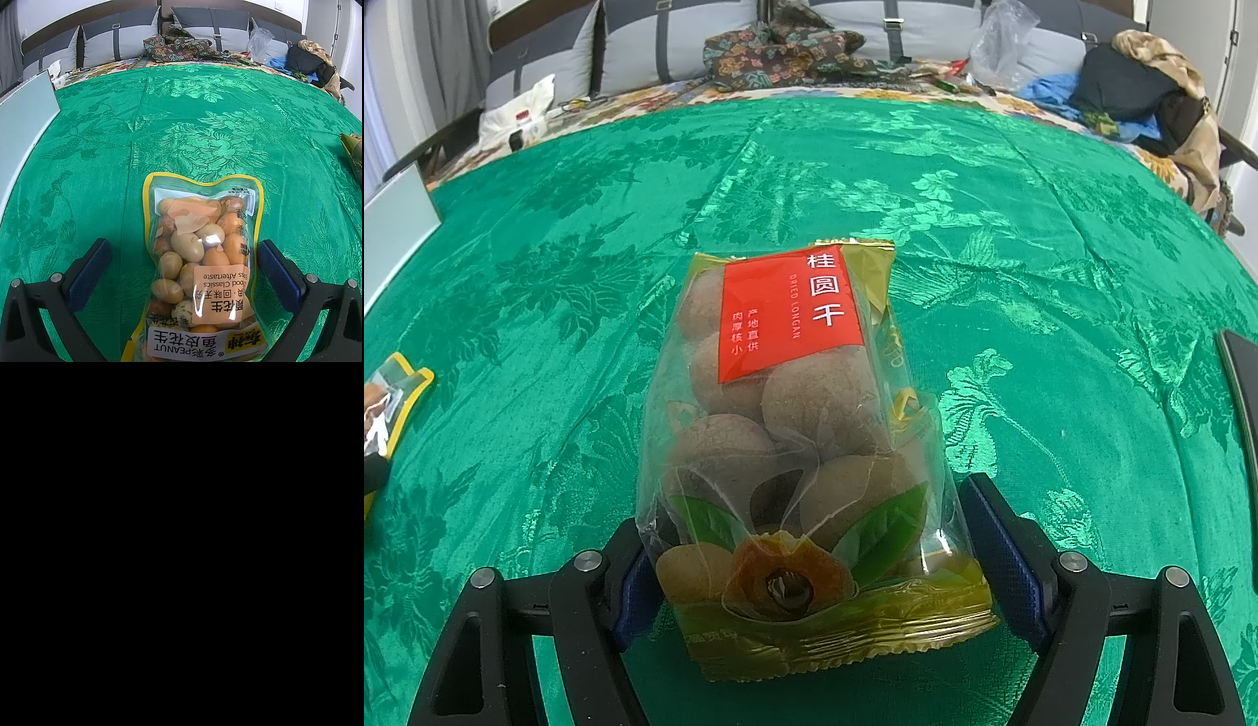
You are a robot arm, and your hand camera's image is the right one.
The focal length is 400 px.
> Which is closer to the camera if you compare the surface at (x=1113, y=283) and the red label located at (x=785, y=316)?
Pretty sure it's the red label located at (x=785, y=316).
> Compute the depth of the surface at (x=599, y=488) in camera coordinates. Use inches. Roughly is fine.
5 inches or so.
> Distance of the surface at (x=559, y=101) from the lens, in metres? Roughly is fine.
About 0.94 metres from the camera.
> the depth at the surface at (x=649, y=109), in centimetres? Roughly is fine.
Roughly 72 centimetres.
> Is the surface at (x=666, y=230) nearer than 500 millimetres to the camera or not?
Yep.
